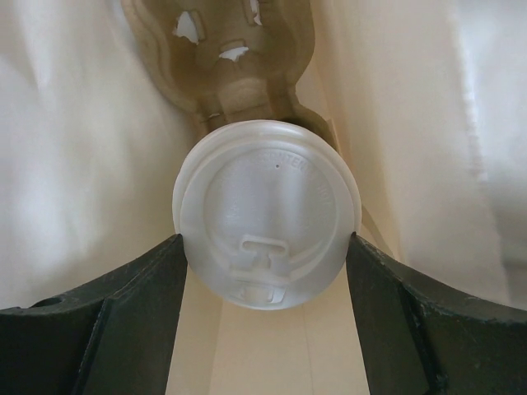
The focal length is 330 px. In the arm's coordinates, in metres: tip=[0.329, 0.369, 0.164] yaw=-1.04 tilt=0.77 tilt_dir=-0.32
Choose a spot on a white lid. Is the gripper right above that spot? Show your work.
White lid: at (266, 203)
Going straight down, the gripper lands at: (267, 241)
Gap right in the image ≈ -0.001 m
Gap up in the image ≈ 0.020 m
Image right, in the arm's axes = (cos(yaw), sin(yaw)) = (cos(-1.04), sin(-1.04)) = (0.506, -0.862)
Image up, in the arm's axes = (-sin(yaw), cos(yaw)) = (0.862, 0.506)
Move = gap right × image right + gap up × image up = -0.001 × (0.506, -0.862) + 0.020 × (0.862, 0.506) = (0.017, 0.011) m
Goal = tip + move = (0.329, 0.369) + (0.017, 0.011) = (0.346, 0.380) m
Length of the move = √(0.017² + 0.011²) = 0.02025 m
Lined up (within 0.02 m)? 0.02025 ≥ 0.02, so no
